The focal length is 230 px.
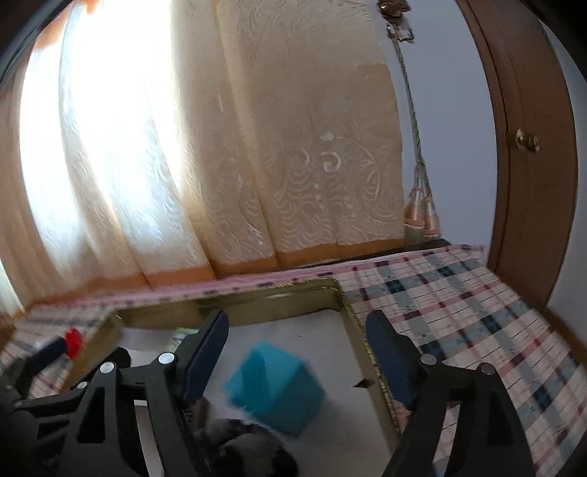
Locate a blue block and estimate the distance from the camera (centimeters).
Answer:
(275, 389), 9.7 centimeters

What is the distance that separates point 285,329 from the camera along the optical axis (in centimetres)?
21.7

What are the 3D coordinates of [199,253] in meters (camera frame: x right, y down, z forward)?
(-0.149, 0.001, 0.324)

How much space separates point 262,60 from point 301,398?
1.079 ft

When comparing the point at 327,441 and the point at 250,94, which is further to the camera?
the point at 250,94

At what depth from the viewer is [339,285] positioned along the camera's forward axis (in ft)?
0.659

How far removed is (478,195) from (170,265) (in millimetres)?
633

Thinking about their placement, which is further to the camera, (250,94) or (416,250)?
(416,250)

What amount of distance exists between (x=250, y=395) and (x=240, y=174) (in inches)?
9.85

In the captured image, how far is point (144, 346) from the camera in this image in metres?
0.208

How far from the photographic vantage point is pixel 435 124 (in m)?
0.300

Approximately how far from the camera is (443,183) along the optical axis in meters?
0.348

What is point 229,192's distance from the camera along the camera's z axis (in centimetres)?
28.1

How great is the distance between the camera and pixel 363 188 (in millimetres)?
292

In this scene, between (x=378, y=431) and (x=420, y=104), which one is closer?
(x=378, y=431)

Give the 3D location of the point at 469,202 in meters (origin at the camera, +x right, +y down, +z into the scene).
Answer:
(0.375, -0.109, 0.372)

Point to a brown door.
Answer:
[532, 146]

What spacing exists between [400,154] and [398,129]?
0.036m

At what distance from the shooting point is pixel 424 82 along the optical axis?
10.44 inches
